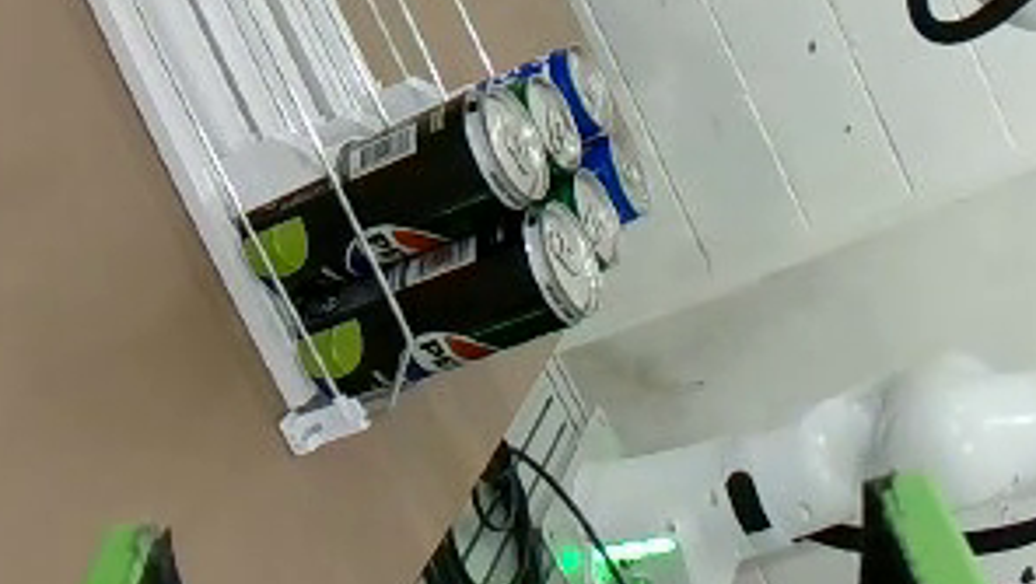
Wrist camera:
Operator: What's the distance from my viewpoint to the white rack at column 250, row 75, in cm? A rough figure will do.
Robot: 63cm from the camera.
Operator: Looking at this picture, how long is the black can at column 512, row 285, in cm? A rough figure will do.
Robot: close to 14cm
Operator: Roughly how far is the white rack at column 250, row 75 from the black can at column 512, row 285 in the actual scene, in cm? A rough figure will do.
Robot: Best guess: 19cm.
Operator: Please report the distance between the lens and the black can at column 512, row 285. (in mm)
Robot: About 529mm.
